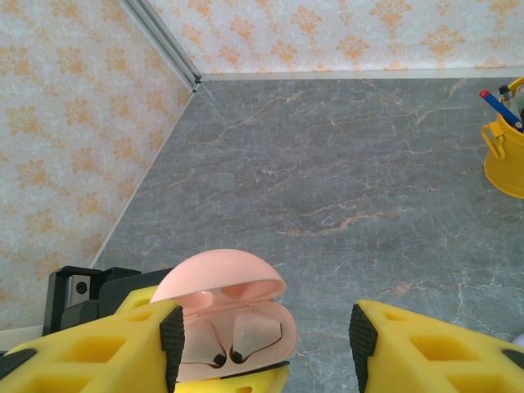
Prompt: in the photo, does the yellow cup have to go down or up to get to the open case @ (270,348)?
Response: Down.

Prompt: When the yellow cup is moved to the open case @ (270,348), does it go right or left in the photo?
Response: Left.

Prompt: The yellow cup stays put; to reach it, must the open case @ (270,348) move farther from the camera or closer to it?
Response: Farther.

